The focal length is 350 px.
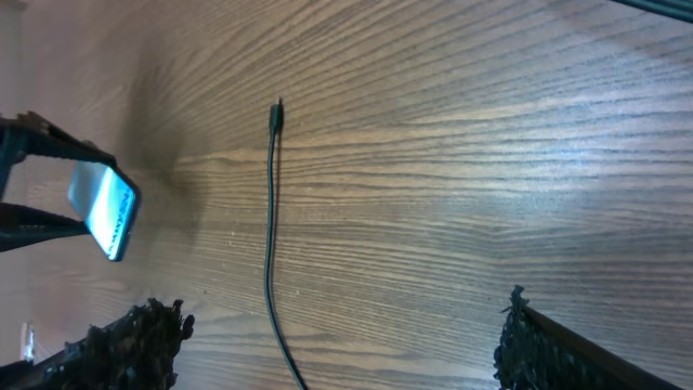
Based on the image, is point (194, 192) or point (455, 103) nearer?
point (455, 103)

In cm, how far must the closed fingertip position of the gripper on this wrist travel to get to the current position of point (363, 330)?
19.1

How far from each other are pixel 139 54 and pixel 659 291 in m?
0.568

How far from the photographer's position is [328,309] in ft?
0.950

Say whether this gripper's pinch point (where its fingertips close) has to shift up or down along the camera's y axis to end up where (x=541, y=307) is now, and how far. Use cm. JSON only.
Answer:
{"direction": "down", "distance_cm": 3.1}

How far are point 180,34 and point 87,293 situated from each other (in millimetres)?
458

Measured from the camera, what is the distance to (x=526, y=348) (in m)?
0.084

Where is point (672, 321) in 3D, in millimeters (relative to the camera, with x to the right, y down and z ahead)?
(160, 62, 169)

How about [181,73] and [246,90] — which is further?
[181,73]

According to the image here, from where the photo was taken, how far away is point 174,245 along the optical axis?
1.383ft

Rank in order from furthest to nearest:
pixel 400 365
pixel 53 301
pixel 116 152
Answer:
pixel 53 301
pixel 116 152
pixel 400 365

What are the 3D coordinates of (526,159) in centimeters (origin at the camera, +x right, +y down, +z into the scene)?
(10.7, -1.9, 20.4)

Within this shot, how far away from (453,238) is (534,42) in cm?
12.6

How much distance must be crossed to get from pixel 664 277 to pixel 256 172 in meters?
0.299

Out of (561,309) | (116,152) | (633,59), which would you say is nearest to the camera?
(633,59)

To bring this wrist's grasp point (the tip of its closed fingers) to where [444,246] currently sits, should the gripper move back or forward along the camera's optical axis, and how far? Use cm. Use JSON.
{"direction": "forward", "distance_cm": 13.8}

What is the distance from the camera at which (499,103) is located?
0.212 meters

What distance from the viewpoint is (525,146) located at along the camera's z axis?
0.204 m

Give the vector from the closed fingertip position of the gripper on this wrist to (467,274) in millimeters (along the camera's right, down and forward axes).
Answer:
(80, 17, 130)

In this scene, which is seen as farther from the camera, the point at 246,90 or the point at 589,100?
the point at 246,90

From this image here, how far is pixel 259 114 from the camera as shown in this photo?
0.332m

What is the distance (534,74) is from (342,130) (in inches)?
5.36

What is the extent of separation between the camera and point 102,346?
6.7 centimetres

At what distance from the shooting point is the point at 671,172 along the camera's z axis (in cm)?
16.8

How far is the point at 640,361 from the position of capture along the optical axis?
17.6 centimetres

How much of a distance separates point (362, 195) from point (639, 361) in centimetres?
18.4

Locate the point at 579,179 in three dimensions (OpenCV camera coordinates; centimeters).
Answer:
(12.9, -0.8, 19.0)
